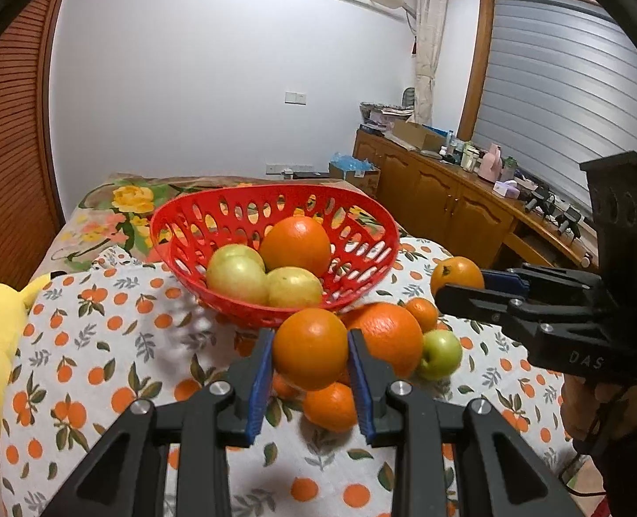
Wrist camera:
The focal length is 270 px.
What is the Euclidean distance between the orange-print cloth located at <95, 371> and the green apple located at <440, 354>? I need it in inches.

13.0 inches.

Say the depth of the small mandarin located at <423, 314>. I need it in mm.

279 millimetres.

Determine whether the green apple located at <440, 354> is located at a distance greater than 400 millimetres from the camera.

Nope.

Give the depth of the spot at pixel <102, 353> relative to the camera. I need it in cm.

19.4 centimetres.

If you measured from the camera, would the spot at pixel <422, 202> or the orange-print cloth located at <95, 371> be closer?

The orange-print cloth located at <95, 371>.

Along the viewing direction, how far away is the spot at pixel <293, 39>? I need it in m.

1.521 metres.

